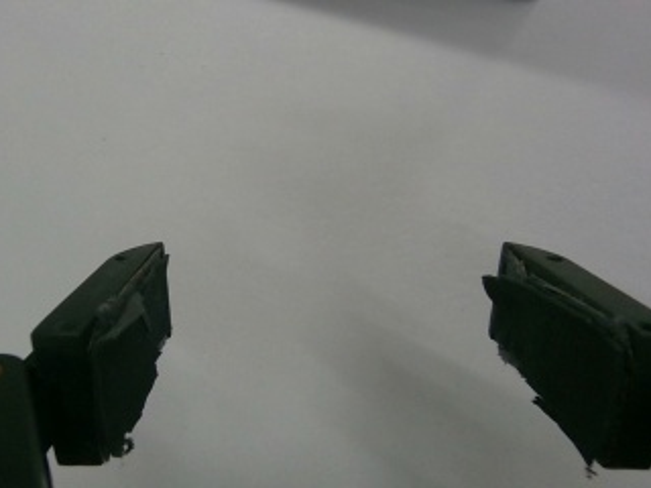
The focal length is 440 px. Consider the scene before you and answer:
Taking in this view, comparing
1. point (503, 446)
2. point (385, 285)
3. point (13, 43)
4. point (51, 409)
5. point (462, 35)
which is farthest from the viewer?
point (13, 43)

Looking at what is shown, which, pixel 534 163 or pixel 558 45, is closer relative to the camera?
pixel 534 163

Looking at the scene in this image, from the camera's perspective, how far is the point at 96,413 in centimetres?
6.4

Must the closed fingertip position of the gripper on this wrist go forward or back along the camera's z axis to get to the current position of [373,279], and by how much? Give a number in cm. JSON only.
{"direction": "forward", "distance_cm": 4.3}

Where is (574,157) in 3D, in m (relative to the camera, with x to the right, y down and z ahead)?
(0.093, -0.033, 0.173)

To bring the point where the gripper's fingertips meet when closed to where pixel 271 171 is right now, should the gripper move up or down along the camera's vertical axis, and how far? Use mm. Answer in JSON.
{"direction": "up", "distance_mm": 36}

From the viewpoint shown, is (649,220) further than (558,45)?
No

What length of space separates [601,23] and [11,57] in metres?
0.29

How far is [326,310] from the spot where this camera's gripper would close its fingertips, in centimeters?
4.2

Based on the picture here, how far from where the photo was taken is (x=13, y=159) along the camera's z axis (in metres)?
0.19

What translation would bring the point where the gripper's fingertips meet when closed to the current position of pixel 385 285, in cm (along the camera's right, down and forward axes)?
(2.0, 0.8, 4.1)

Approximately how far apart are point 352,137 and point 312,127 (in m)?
0.02

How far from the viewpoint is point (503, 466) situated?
129 millimetres

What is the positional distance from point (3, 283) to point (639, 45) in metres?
0.28

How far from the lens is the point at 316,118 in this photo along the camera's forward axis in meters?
0.19

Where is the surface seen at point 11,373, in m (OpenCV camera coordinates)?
(-0.046, 0.019, 0.062)

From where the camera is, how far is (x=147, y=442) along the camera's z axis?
0.14 meters

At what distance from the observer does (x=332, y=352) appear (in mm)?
145

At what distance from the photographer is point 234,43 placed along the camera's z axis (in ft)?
0.70

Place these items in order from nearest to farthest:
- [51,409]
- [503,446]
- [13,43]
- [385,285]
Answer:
[51,409] < [503,446] < [385,285] < [13,43]

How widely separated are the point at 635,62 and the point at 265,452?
210mm

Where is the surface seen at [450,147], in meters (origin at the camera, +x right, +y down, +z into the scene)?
(0.049, -0.038, 0.178)

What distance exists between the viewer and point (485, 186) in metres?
0.17

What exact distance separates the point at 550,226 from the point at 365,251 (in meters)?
0.07

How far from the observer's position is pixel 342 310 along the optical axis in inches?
5.96

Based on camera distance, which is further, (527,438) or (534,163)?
(534,163)

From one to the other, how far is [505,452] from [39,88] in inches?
9.89
